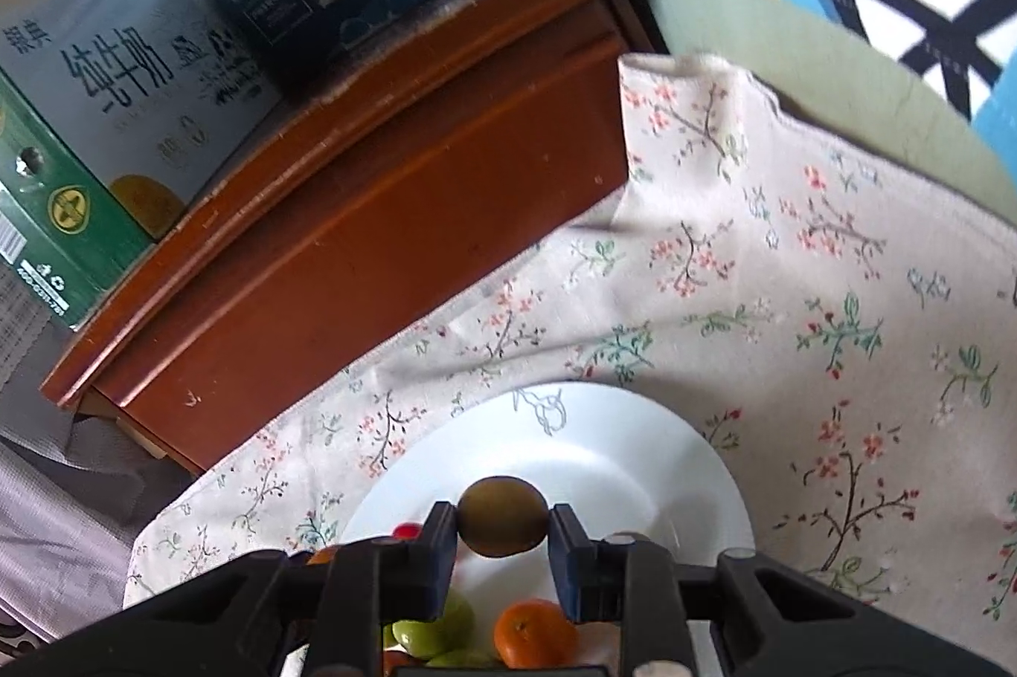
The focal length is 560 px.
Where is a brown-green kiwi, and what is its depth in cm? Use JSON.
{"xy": [504, 517], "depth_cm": 13.9}
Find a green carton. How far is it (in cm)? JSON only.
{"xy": [60, 132], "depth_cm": 21.0}
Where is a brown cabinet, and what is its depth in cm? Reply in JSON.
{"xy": [373, 199], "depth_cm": 29.5}
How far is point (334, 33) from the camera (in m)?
0.41
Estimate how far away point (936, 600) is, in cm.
12.8
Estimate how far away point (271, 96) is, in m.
0.46
